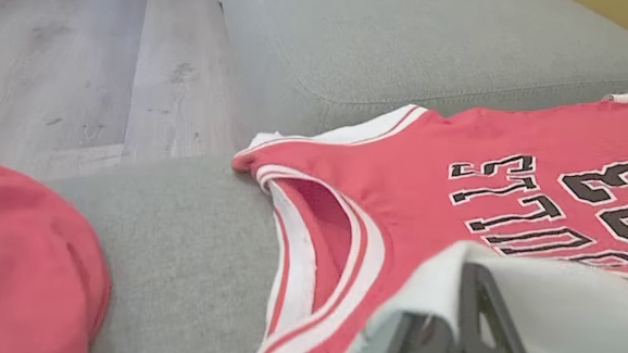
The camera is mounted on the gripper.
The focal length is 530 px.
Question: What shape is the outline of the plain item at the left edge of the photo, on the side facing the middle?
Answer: Rounded, curving outward

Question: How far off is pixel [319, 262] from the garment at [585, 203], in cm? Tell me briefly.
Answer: Somewhere around 17.0 cm.

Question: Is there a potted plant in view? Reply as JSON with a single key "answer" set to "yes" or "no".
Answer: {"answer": "no"}

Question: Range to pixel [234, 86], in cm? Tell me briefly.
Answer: Looks like 149.5 cm.

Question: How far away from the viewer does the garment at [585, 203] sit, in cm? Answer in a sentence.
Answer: That's 30.6 cm.

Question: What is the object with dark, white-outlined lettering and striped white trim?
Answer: It is a red sleeveless basketball jersey.

